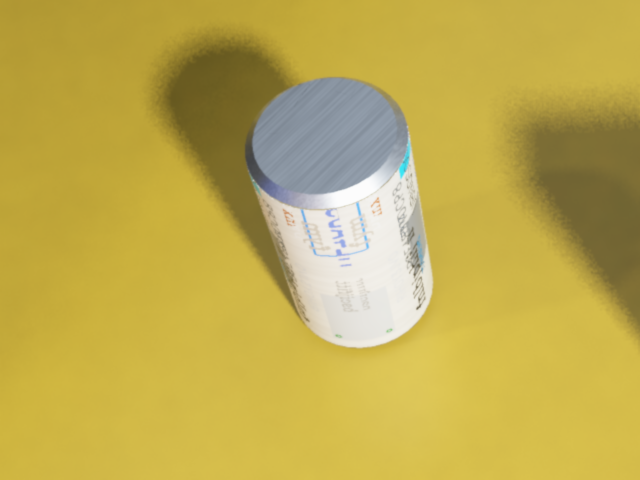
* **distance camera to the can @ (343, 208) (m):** 0.485
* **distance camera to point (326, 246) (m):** 0.507
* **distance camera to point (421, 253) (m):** 0.551
